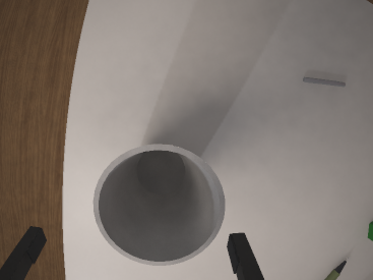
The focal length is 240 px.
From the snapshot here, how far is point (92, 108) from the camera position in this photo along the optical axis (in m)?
0.20

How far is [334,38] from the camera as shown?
0.703ft

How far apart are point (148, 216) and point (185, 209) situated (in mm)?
28

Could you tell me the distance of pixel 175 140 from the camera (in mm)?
209

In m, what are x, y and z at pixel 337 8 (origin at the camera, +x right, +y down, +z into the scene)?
(0.181, -0.154, 0.211)

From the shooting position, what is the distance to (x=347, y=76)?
22.0 centimetres

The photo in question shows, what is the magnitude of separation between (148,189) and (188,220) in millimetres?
65

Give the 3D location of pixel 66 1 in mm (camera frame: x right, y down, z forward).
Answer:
(-639, -762, 1025)

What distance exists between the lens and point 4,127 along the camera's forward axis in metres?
1.06

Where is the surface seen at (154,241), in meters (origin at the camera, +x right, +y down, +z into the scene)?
(-0.020, 0.064, 0.139)

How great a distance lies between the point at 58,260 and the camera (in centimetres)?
116.7

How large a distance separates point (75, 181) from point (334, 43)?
0.31 meters

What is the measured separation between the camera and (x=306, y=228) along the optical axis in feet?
0.77

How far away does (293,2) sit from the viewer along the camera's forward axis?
0.676 ft

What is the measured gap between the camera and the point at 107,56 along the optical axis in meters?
0.20
